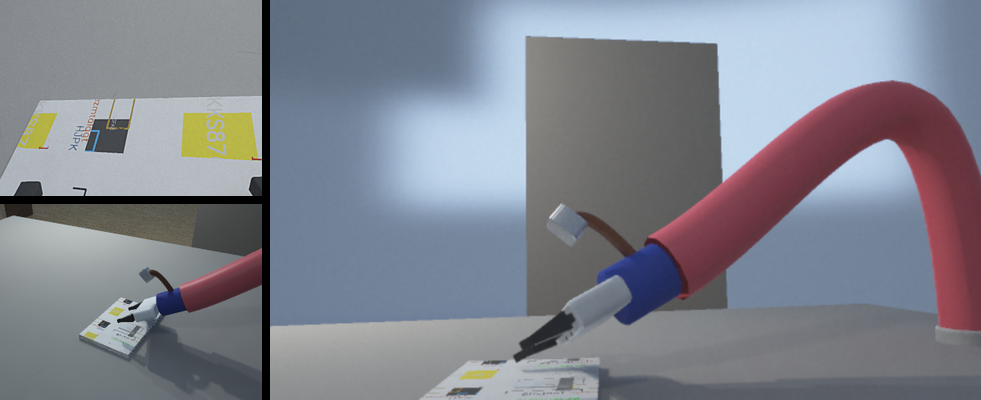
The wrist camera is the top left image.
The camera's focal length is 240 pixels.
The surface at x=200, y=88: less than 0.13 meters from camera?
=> No
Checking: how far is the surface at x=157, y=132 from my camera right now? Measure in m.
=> Approx. 0.164 meters
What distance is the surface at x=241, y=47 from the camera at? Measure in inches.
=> Approx. 8.2 inches
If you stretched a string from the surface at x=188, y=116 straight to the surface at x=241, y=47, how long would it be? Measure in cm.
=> Approx. 8.9 centimeters
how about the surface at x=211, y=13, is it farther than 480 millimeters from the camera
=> No
